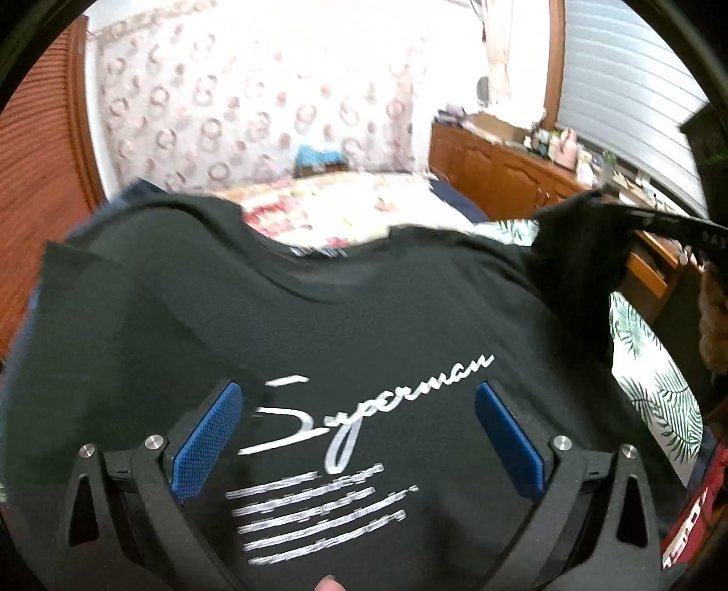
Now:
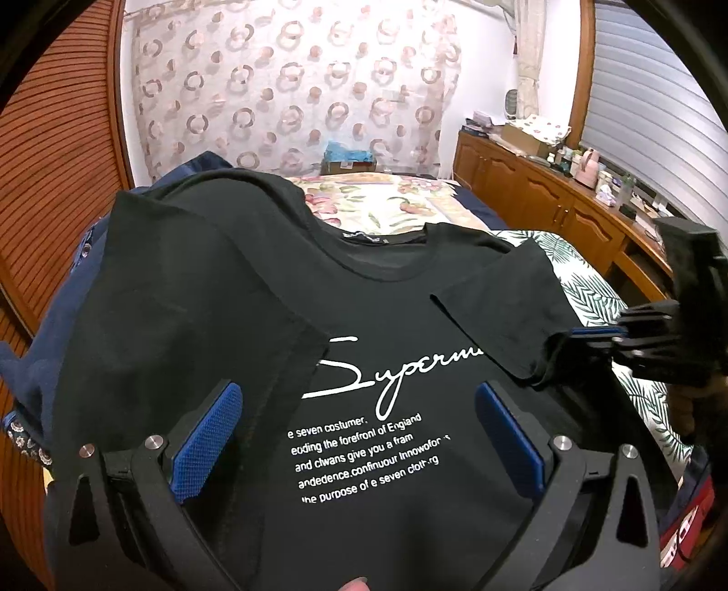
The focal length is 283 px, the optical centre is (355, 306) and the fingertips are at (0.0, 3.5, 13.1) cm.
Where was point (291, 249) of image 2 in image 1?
[225, 281]
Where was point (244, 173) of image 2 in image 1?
[175, 199]
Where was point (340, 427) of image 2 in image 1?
[288, 483]
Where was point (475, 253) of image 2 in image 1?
[448, 256]
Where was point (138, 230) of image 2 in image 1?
[61, 283]
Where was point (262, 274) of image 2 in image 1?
[187, 318]
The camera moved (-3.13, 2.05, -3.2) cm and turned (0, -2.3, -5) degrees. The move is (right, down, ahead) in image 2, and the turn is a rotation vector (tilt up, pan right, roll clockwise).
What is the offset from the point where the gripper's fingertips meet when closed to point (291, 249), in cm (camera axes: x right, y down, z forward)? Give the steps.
Match in image 1: (225, 281)
Lens distortion: too large to triangulate
Depth by eye ≈ 22.3 cm
Right of the camera ≈ -5.2 cm
Down from the camera ≈ -4.7 cm
Offset = (right, down, depth) - fingertips = (-5.2, -4.7, 22.3) - (0.0, 3.5, 13.1) = (-5.2, -8.2, 9.2) cm
Between the fingers? no
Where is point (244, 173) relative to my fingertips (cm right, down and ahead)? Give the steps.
Match in image 1: (175, 199)
Lens distortion: too large to triangulate
Depth by eye ≈ 20.9 cm
Right of the camera ≈ -9.5 cm
Down from the camera ≈ -11.4 cm
Offset = (right, down, depth) - fingertips = (-9.5, -11.4, 20.9) - (0.0, 3.5, 13.1) = (-9.5, -14.9, 7.8) cm
Between the fingers? no
